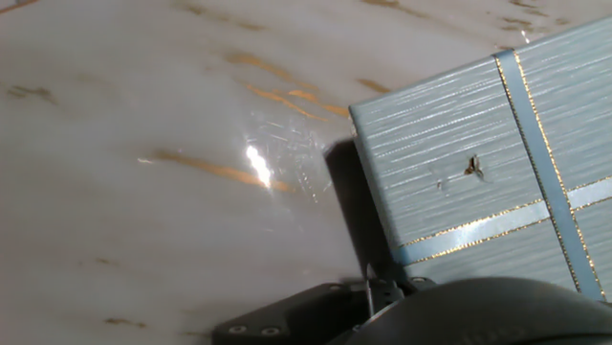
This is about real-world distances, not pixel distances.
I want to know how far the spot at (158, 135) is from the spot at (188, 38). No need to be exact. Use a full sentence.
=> Measured point to point, the spot at (158, 135) and the spot at (188, 38) are 0.06 metres apart.
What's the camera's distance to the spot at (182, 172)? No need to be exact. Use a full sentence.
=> The range from the camera to the spot at (182, 172) is 0.26 metres.
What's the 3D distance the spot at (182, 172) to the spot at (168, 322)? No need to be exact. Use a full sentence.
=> The straight-line distance between the spot at (182, 172) and the spot at (168, 322) is 0.09 metres.
